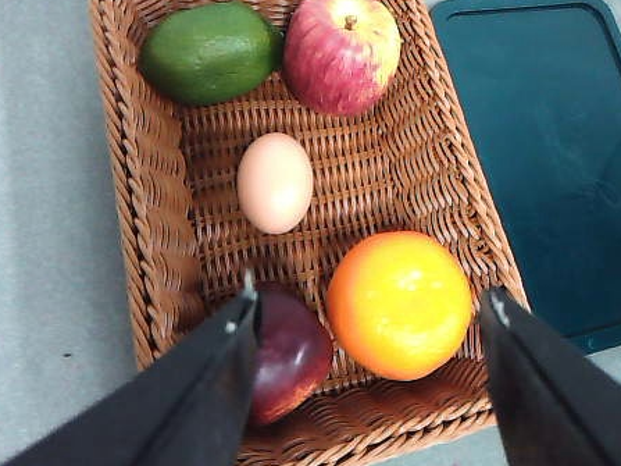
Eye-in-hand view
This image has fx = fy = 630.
[request] Would turning the camera right swing it toward or away from the green fruit at column 207, row 53?
[reply] away from
[request] Where would the green fruit at column 207, row 53 land, top or bottom, once the image is given a quarter-turn counterclockwise?
[reply] bottom
